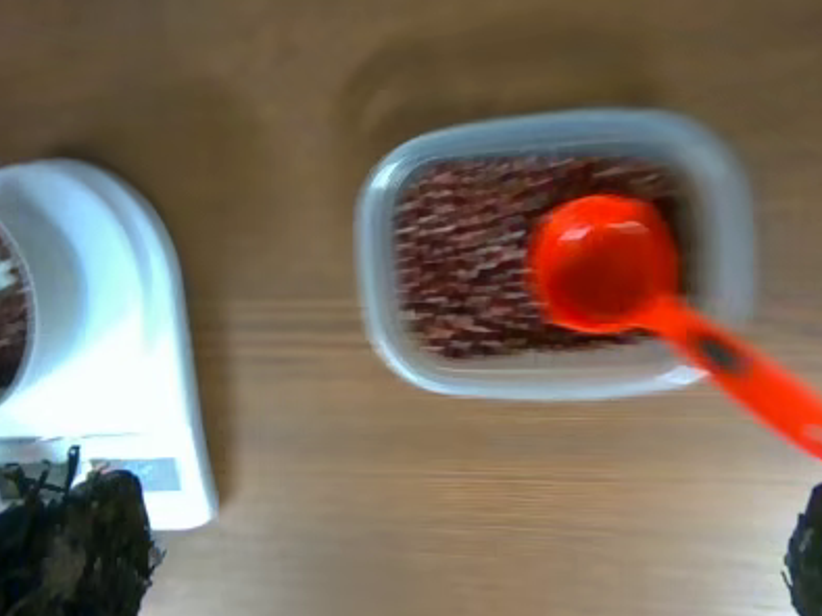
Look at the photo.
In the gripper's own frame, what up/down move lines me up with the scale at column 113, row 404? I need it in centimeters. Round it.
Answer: The up/down offset of the scale at column 113, row 404 from the tool axis, in the tool frame, is 17cm down.
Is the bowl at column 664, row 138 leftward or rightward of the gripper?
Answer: Relative to my fingers, the bowl at column 664, row 138 is on my right.
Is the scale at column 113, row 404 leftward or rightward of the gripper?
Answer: Relative to my fingers, the scale at column 113, row 404 is on my left.
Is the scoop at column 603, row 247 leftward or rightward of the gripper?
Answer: Relative to my fingers, the scoop at column 603, row 247 is on my right.
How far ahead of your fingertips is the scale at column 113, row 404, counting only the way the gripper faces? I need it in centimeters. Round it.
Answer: Depth-wise, along the approach, the scale at column 113, row 404 lies in front of the fingers by 25cm.
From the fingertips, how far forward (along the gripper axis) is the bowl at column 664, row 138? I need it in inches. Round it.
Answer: The forward offset of the bowl at column 664, row 138 from the gripper's fingertips along the gripper's pointing direction is 8in.
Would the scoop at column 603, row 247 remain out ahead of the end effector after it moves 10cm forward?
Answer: Yes
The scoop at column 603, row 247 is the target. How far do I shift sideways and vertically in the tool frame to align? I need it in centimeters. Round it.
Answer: In the gripper's frame, pointing the fingers straight at the scoop at column 603, row 247 calls for a shift of 5cm to the right and 5cm down.
